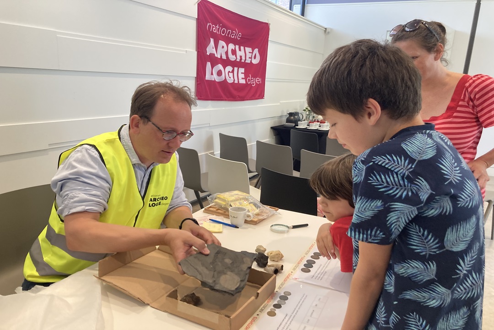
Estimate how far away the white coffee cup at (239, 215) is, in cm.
156.0
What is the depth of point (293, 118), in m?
5.539
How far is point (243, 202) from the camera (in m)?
1.723
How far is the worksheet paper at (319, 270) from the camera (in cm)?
119.3
